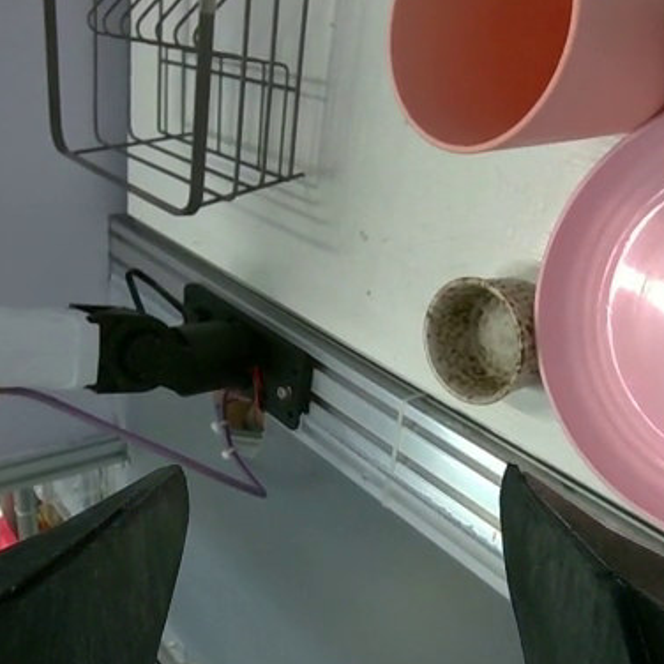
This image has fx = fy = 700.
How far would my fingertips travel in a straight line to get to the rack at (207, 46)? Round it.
About 35 cm straight-line.
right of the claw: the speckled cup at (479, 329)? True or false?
True
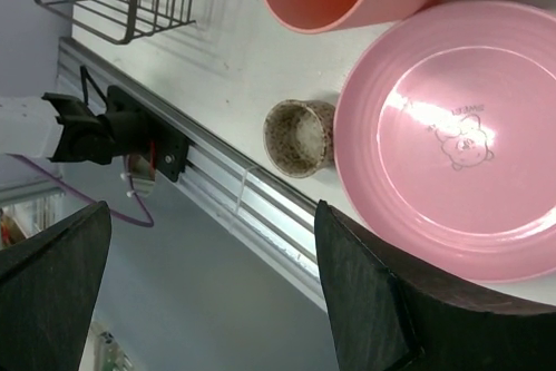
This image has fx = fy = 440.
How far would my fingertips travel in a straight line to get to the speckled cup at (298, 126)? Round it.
About 30 cm straight-line.
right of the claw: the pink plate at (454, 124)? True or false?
True
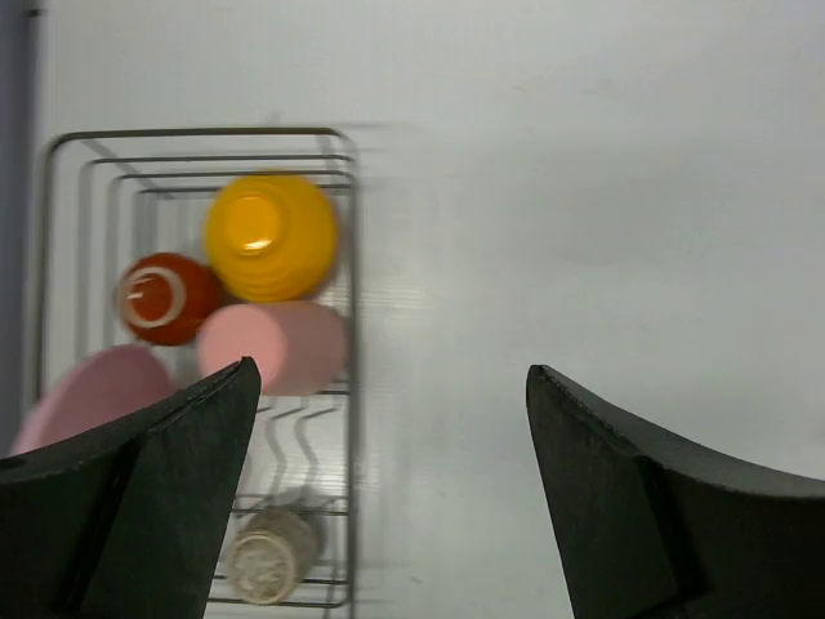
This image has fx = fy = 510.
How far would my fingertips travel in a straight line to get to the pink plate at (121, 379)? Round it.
About 32 cm straight-line.
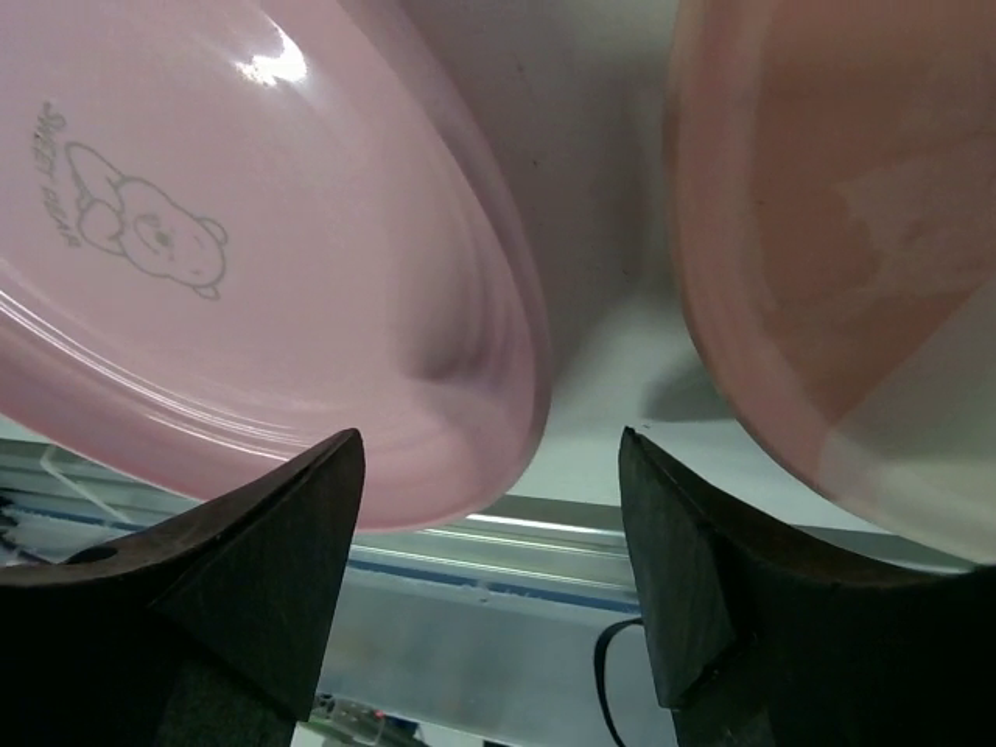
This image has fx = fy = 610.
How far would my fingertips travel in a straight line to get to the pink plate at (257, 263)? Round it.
About 7 cm straight-line.
